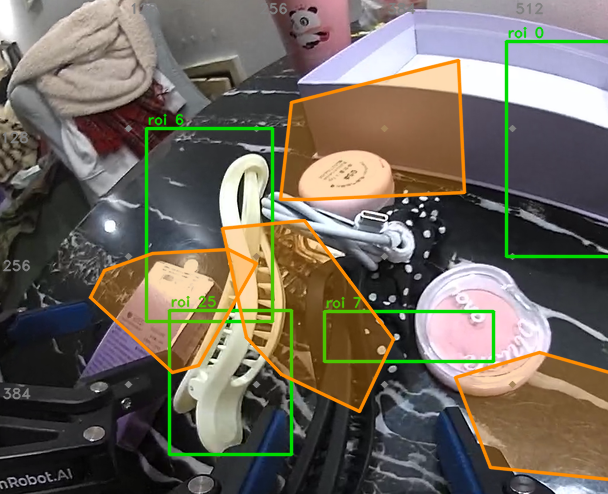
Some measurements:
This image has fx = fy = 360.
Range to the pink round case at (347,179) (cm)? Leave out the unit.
18
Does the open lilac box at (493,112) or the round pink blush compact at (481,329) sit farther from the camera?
open lilac box
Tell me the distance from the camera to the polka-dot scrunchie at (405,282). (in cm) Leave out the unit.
13
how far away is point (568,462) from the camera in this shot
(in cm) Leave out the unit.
8
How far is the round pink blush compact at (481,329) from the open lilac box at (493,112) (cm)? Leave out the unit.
10
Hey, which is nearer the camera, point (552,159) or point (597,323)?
point (597,323)
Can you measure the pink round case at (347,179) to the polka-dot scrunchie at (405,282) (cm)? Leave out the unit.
7
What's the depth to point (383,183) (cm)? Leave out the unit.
17
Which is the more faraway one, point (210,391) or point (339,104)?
point (339,104)
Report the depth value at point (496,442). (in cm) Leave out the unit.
10
